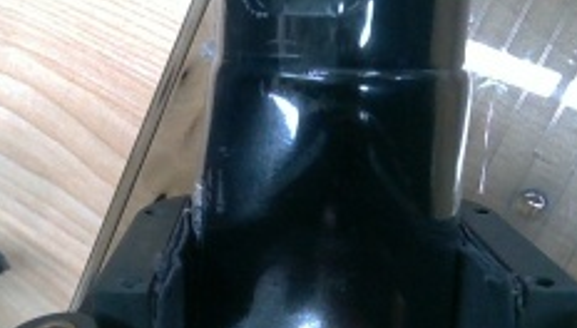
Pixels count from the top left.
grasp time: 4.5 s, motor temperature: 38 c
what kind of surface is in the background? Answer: it's a light wood surface, partly covered by a clear panel.
Let me know the depth of the glossy black bottle at [336, 157]. [mm] Roughly is fine. Format: JSON Answer: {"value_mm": 76}
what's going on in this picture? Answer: a close-up of a shiny dark object between two black gripper jaws, with light wood and a clear, scratched panel behind it.
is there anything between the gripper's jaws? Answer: yeah, a glossy, dark, rounded object that looks like a bottle.
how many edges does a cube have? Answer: a cube has 12 edges.
The surface at [155, 45] vs the surface at [555, 227]: is the first one nearer the camera? Format: JSON Answer: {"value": false}
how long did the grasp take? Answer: it took 4.5 s.
